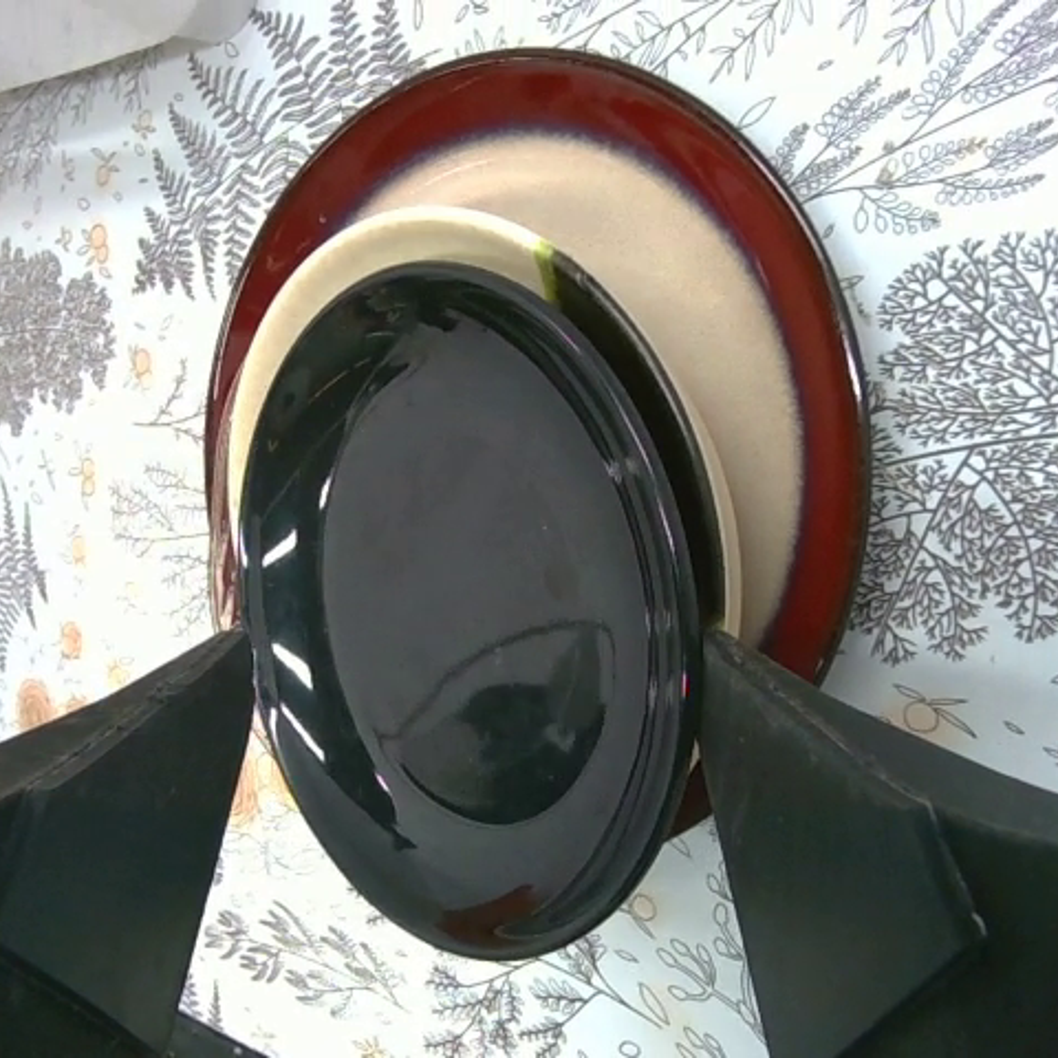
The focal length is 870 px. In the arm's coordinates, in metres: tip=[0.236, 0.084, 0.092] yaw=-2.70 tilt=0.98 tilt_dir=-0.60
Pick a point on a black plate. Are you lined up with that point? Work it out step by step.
Black plate: pixel (470, 607)
Spot straight below the gripper: (558, 628)
Gap right in the picture ≈ -0.023 m
Gap up in the picture ≈ 0.002 m
Picture right, in the arm's axes = (cos(yaw), sin(yaw)) = (cos(-2.70), sin(-2.70)) = (-0.904, -0.427)
Picture up, in the arm's axes = (-sin(yaw), cos(yaw)) = (0.427, -0.904)
Move = gap right * picture right + gap up * picture up = -0.023 * (-0.904, -0.427) + 0.002 * (0.427, -0.904) = (0.022, 0.008) m
Target = tip + move = (0.236, 0.084) + (0.022, 0.008) = (0.258, 0.092) m
Distance to move = sqrt(0.022^2 + 0.008^2) = 0.023 m
Lined up (within 0.02 m)? 0.023 >= 0.02, so no
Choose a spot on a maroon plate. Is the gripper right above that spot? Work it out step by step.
Maroon plate: pixel (538, 89)
Spot straight below the gripper: (558, 628)
Gap right in the picture ≈ -0.026 m
Gap up in the picture ≈ 0.123 m
Picture right, in the arm's axes = (cos(yaw), sin(yaw)) = (cos(-2.70), sin(-2.70)) = (-0.904, -0.427)
Picture up, in the arm's axes = (-sin(yaw), cos(yaw)) = (0.427, -0.904)
Move = gap right * picture right + gap up * picture up = -0.026 * (-0.904, -0.427) + 0.123 * (0.427, -0.904) = (0.076, -0.100) m
Target = tip + move = (0.236, 0.084) + (0.076, -0.100) = (0.312, -0.016) m
Distance to move = sqrt(0.076^2 + (-0.100)^2) = 0.126 m
Lined up (within 0.02 m)? 0.126 >= 0.02, so no
